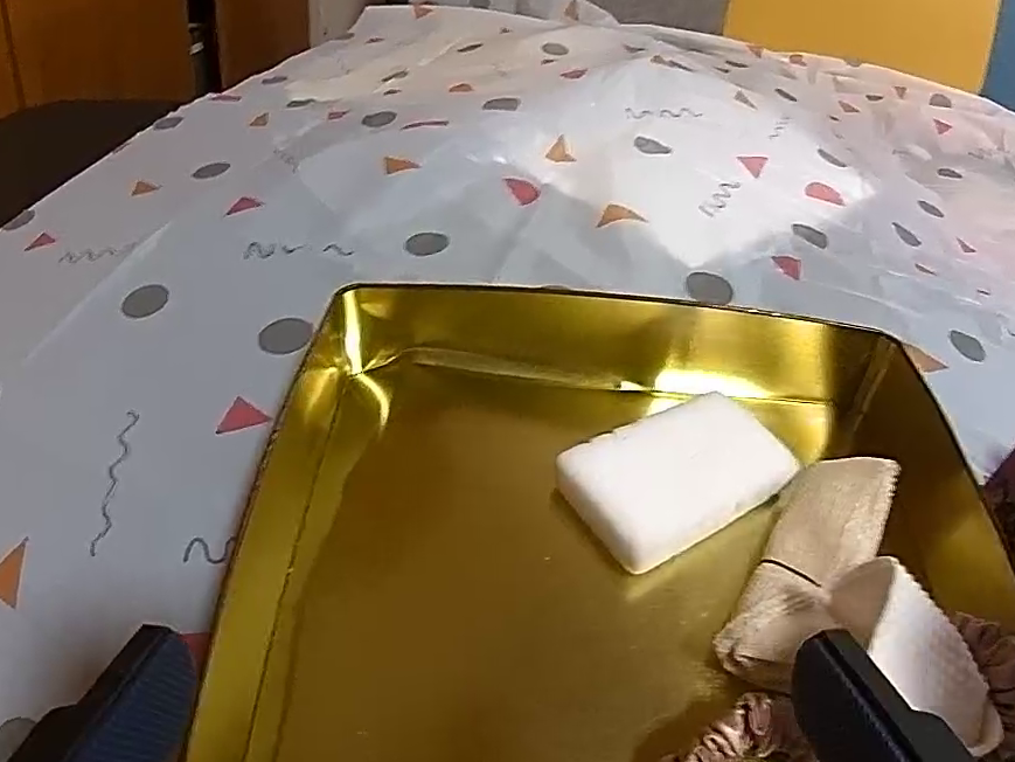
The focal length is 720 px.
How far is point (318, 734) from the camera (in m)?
0.222
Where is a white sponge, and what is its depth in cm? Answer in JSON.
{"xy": [675, 476], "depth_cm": 28.3}
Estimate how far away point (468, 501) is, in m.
0.298
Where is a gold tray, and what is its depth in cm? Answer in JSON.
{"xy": [442, 702], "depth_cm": 23.4}
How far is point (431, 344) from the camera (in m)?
0.351
